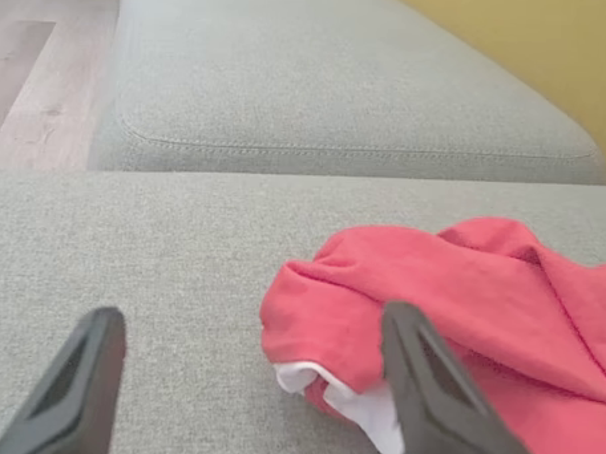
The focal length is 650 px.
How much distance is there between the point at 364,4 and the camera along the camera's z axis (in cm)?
115.8

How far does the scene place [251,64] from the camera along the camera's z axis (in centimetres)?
75.6

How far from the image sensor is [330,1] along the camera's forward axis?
1110mm

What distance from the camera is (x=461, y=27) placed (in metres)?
1.19

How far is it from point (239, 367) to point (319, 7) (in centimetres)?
87.6

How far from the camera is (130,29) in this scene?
944 millimetres

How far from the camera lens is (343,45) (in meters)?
0.85

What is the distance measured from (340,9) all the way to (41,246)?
83.3 cm

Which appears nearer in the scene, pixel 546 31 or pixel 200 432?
pixel 200 432

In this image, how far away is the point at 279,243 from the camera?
0.38 m

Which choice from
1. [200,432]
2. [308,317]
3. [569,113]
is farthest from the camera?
[569,113]

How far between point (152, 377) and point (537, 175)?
548 mm

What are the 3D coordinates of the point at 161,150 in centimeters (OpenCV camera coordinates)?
(-13.6, -7.3, 62.1)

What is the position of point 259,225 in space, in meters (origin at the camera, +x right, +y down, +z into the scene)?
(-0.027, -0.001, 0.400)

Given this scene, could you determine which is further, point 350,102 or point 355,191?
point 350,102

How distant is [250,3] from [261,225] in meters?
0.73

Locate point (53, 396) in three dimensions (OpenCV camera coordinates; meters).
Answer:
(-0.034, 0.023, 0.084)

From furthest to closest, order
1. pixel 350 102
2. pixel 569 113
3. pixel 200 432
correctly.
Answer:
pixel 569 113
pixel 350 102
pixel 200 432

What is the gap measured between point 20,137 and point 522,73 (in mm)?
1013

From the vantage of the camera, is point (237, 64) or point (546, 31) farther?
point (546, 31)

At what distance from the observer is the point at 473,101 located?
2.454 feet

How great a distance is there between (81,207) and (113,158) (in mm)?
249

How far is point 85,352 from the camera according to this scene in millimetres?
89
